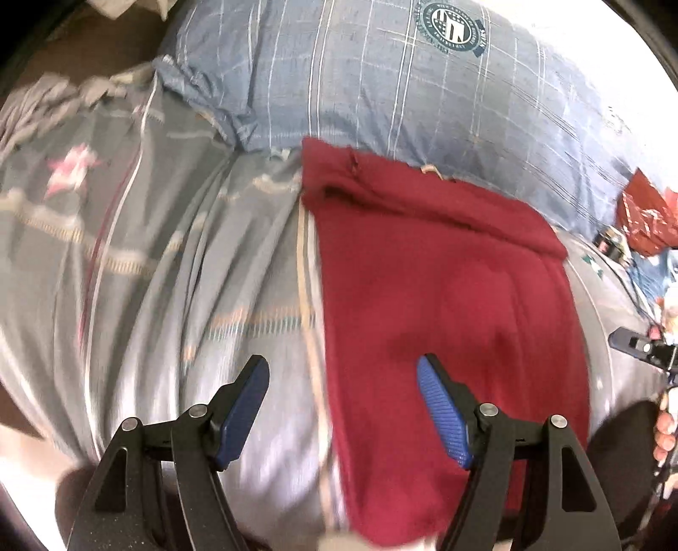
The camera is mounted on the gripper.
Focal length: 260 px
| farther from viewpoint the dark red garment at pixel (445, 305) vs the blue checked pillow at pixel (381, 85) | The blue checked pillow |
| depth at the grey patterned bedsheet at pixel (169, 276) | 19.1 cm |
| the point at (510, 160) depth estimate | 41.6 cm |
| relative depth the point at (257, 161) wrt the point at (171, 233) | 14.7 cm |
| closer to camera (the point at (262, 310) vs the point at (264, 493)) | The point at (264, 493) |
